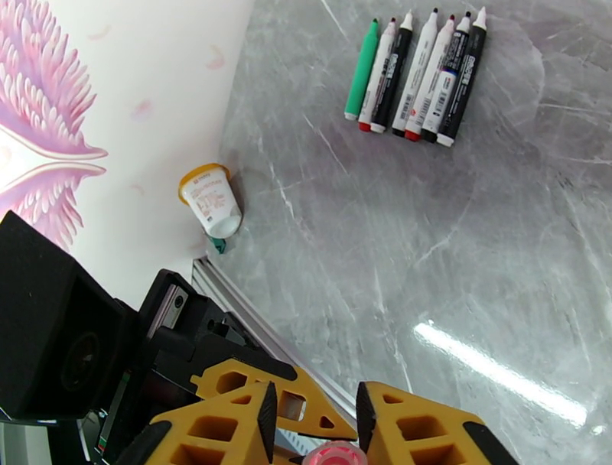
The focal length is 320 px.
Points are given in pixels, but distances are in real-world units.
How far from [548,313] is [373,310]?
17.4 cm

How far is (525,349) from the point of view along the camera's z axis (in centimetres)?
19.2

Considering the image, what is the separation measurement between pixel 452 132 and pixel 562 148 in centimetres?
9.4

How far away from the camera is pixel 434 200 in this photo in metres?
0.26

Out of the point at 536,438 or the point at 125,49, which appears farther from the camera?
the point at 125,49

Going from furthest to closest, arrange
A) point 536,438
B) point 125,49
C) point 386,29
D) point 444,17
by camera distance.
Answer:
point 125,49
point 386,29
point 444,17
point 536,438

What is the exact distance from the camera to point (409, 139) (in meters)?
0.27

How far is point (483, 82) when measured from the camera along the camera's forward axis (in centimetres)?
21.4

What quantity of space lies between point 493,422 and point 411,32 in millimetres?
365

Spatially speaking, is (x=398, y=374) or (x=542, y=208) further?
(x=398, y=374)

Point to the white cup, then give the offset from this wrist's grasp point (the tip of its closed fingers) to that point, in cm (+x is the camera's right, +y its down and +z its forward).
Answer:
(210, 200), offset (-16.7, -10.3, 40.9)

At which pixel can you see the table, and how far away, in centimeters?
(459, 268), 24.3 centimeters

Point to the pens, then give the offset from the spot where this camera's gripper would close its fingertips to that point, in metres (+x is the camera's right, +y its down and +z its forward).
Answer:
(416, 73), offset (0.089, -0.192, 0.161)

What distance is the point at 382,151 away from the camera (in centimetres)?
30.3

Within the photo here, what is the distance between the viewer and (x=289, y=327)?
0.43m

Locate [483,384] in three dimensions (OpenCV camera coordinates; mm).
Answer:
(139, 123, 217)

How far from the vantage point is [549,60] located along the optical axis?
0.537 ft

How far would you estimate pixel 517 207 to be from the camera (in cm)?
20.3

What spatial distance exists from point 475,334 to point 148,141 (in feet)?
2.11

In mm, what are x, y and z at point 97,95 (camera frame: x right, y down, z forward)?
(-426, -274, 475)
